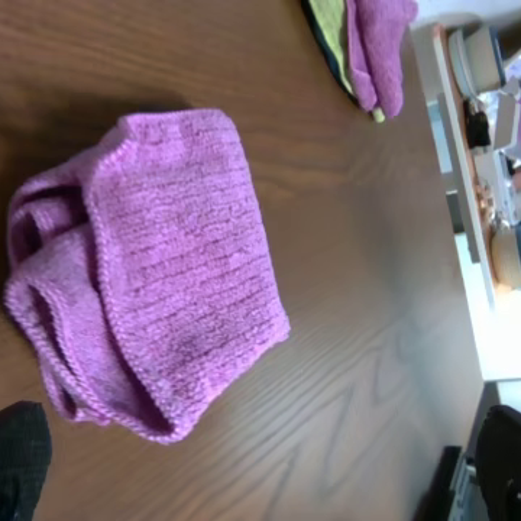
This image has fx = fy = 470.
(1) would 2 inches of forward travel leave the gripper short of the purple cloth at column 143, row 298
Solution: yes
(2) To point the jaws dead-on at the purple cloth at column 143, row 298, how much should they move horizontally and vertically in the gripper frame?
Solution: 1.7 inches to the left, then 0.9 inches down
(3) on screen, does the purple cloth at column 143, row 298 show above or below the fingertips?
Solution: above
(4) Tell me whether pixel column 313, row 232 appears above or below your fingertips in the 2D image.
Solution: above
